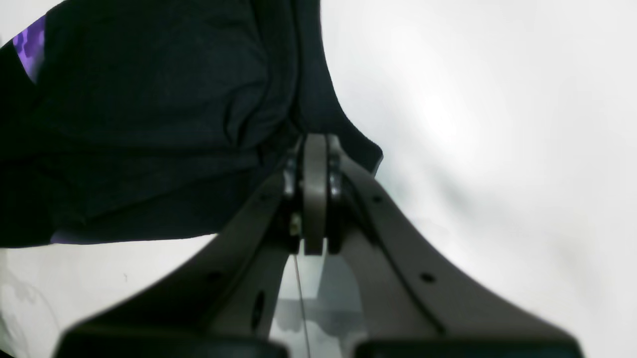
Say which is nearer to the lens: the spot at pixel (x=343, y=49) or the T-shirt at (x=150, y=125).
the spot at pixel (x=343, y=49)
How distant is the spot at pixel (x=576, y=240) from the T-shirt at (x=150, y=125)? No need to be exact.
11 inches
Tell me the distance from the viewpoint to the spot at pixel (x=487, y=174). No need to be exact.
6 inches
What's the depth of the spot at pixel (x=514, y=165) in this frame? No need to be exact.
6 inches
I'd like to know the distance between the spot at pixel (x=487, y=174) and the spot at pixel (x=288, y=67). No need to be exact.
5 inches
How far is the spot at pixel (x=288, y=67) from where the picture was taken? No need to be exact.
7 inches
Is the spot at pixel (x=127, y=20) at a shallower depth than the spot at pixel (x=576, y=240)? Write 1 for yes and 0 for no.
0
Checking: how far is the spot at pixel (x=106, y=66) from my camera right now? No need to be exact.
8 inches
